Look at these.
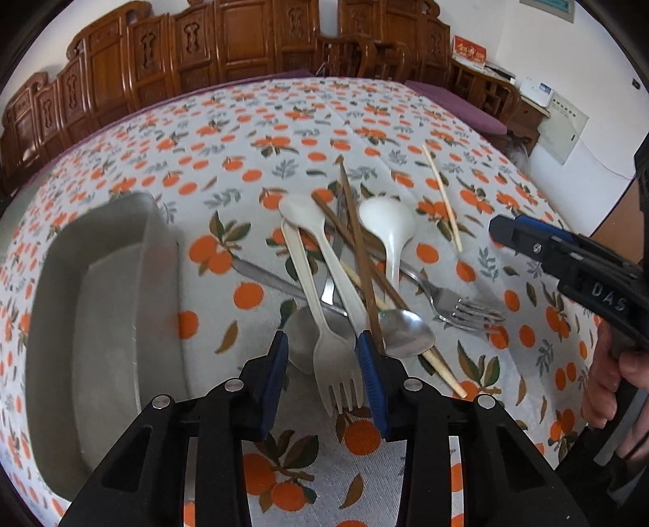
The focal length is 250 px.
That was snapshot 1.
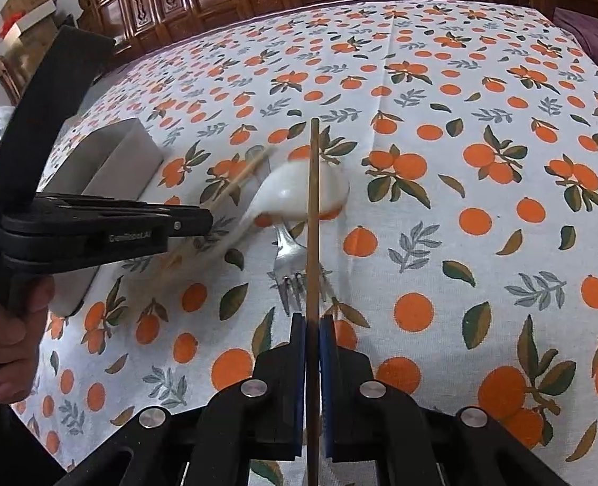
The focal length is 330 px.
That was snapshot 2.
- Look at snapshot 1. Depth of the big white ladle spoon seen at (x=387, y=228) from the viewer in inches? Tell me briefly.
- Depth: 7.1 inches.
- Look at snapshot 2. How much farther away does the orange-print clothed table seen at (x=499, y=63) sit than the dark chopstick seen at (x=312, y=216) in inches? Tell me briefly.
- 4.8 inches behind.
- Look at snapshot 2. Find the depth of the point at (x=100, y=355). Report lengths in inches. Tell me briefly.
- It's 7.8 inches away.
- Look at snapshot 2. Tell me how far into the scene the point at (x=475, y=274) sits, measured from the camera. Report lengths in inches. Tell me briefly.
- Approximately 6.3 inches.
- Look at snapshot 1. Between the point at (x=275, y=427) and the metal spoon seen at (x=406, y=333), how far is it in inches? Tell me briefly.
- Somewhere around 3.7 inches.
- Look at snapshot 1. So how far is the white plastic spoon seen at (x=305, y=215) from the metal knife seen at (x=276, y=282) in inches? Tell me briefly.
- The distance is about 2.3 inches.
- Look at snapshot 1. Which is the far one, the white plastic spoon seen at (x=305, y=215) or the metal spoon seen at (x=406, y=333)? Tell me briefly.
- It would be the white plastic spoon.
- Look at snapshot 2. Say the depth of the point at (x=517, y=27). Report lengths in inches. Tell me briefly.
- It's roughly 13.3 inches from the lens.
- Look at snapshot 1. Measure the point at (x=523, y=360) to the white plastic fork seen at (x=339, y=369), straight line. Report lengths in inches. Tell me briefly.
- ~6.2 inches
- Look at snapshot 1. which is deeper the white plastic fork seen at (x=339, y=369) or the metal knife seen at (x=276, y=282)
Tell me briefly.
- The metal knife lies farther out.
